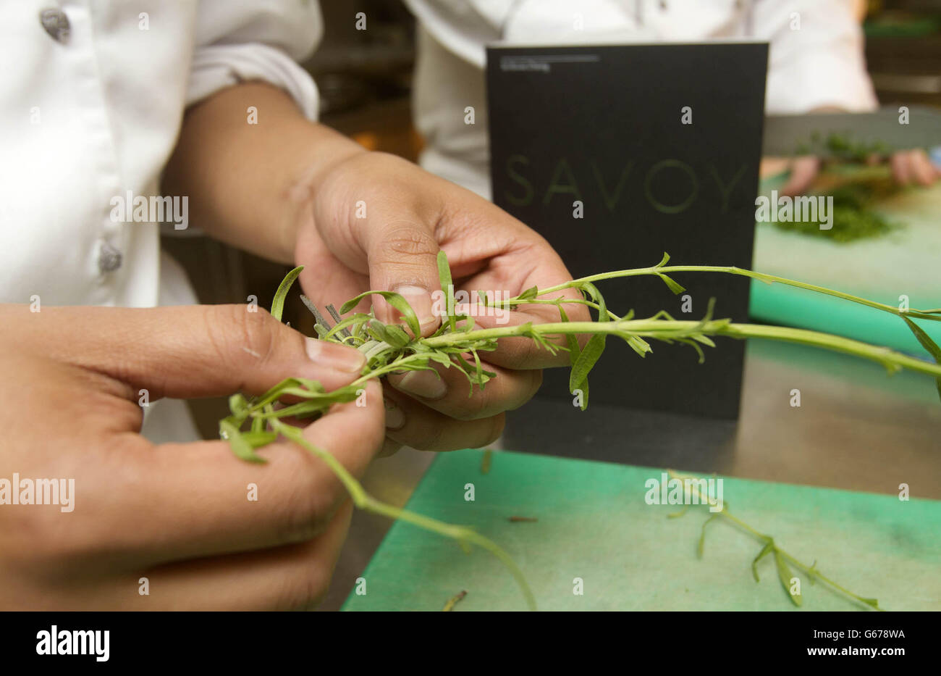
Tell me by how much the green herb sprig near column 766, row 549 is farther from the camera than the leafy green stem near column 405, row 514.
142 mm.
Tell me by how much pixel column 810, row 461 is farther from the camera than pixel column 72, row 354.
170 mm.
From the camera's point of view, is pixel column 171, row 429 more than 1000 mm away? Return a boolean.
False
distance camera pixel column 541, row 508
447 mm.
